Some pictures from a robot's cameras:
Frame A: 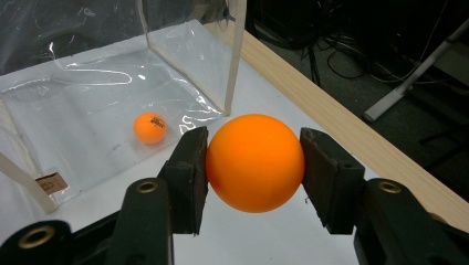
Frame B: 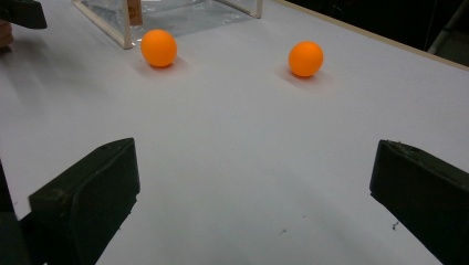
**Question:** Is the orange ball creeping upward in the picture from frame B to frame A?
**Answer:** No

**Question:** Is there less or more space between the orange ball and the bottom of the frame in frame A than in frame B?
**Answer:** Less

